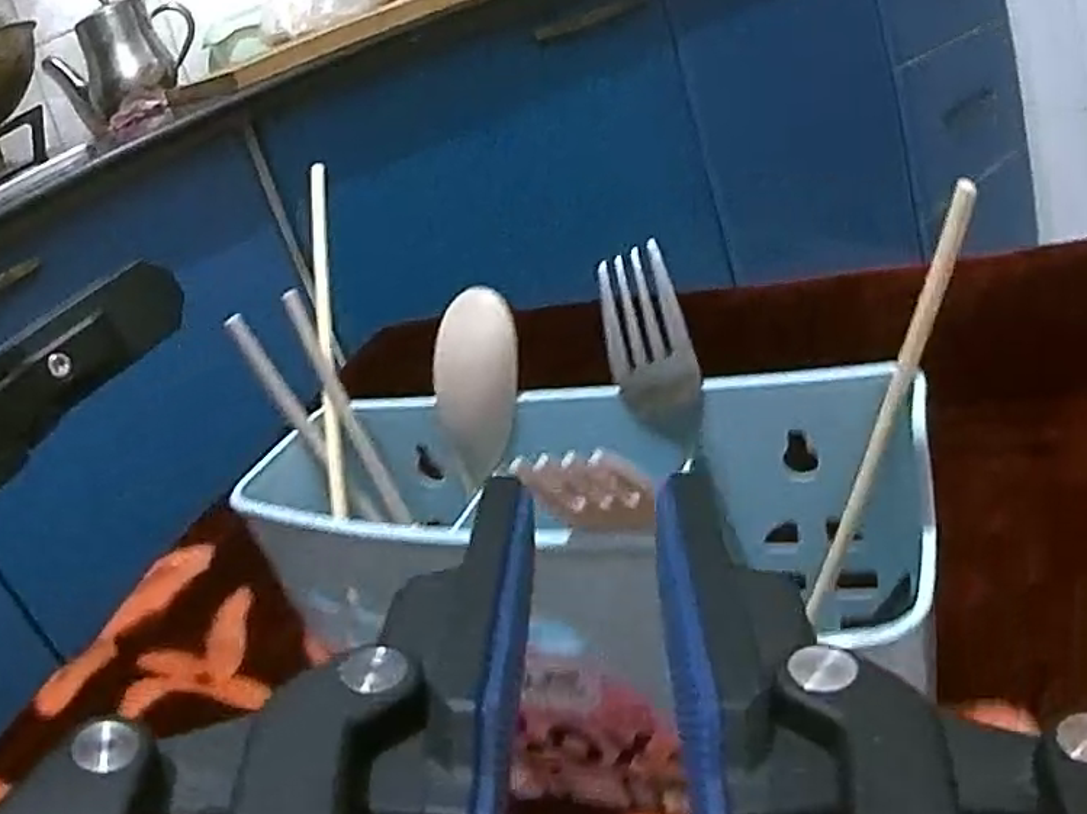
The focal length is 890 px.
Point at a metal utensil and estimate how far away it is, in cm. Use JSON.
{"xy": [653, 366], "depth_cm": 23.6}
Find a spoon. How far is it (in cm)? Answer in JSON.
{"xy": [476, 353], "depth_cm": 25.4}
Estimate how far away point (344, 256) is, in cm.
77.5
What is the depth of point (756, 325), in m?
0.472
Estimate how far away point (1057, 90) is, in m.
1.372
